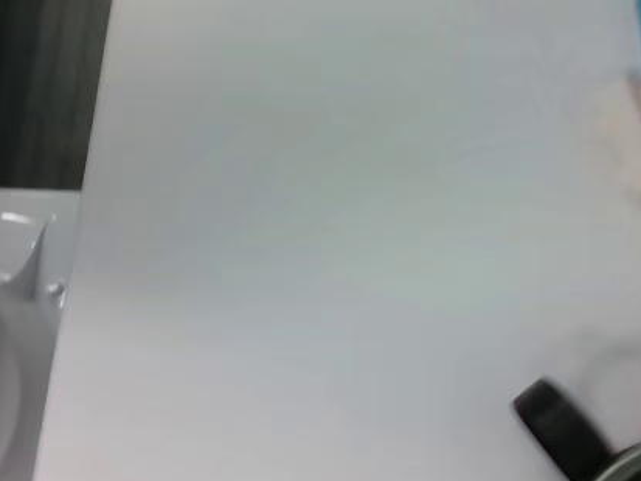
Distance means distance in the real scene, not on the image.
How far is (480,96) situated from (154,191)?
0.333 ft

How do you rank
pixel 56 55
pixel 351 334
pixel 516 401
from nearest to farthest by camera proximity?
1. pixel 516 401
2. pixel 351 334
3. pixel 56 55

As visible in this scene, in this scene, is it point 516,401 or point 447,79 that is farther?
point 447,79

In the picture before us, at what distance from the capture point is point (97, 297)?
27.8cm

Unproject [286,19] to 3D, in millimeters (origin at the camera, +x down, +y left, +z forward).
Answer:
(-69, 11, 292)

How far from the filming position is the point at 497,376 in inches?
10.04

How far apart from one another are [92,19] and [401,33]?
53.9 centimetres

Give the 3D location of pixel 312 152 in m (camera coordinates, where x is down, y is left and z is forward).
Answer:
(-0.026, 0.002, 0.279)

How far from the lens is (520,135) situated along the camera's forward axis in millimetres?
271

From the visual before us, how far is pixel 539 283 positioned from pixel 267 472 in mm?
90

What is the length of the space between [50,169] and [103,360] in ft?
1.631

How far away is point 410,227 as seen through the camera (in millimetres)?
269

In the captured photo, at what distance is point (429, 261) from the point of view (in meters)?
0.266

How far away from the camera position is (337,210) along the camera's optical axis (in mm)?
274

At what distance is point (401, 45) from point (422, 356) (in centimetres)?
9.4

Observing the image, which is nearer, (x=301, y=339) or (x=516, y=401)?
(x=516, y=401)

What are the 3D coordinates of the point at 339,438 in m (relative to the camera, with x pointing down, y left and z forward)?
(0.053, -0.005, 0.257)

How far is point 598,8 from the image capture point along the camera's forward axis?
0.910ft

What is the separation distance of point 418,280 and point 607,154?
0.064m

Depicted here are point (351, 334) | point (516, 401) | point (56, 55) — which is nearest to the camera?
point (516, 401)

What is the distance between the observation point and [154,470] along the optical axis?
26.2cm

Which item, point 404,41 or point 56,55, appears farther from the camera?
point 56,55

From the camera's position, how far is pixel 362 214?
0.893 ft
